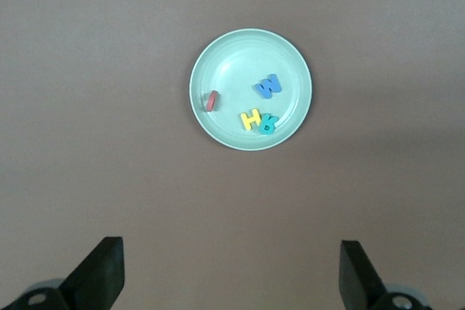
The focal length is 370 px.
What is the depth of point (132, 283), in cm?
67.7
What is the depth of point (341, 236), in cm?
67.2
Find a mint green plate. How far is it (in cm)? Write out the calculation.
Pixel: (241, 59)
Edges: (189, 89), (311, 89)
Span in pixels = 311 - 189 = 122 px
Physical span ≈ 19.9 cm
Depth = focal length * physical span / span in pixels = 370 * 19.9 / 122 = 60.4 cm
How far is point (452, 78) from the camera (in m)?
0.631
